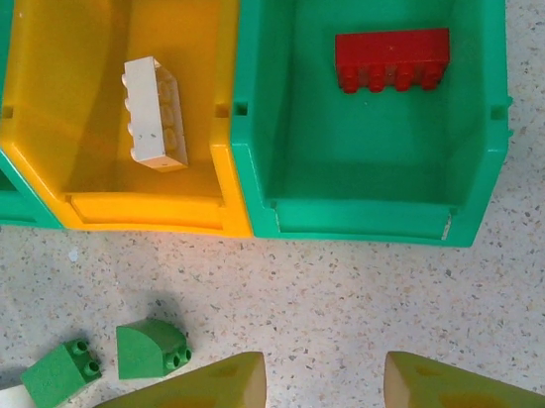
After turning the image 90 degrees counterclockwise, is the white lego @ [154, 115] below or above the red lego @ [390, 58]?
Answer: below
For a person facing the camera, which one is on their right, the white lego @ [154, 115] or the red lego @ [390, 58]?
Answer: the white lego
